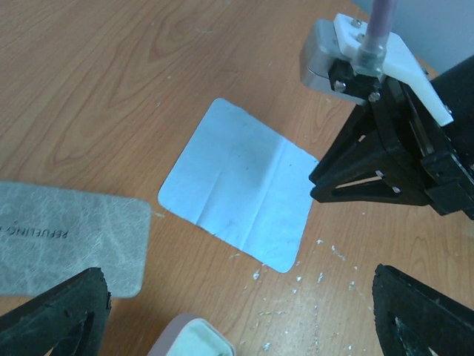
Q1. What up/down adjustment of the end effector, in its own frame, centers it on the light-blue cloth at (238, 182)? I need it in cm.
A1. Down: 4.8 centimeters

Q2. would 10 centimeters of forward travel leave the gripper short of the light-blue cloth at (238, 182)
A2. Yes

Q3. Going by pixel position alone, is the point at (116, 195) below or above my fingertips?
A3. Above

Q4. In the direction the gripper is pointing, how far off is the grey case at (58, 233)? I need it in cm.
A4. 7.3 centimeters

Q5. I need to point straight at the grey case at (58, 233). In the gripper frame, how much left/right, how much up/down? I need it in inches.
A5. Left: 4.3 inches, down: 1.3 inches

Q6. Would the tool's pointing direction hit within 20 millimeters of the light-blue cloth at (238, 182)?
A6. No

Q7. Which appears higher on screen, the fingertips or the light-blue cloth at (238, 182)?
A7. The light-blue cloth at (238, 182)

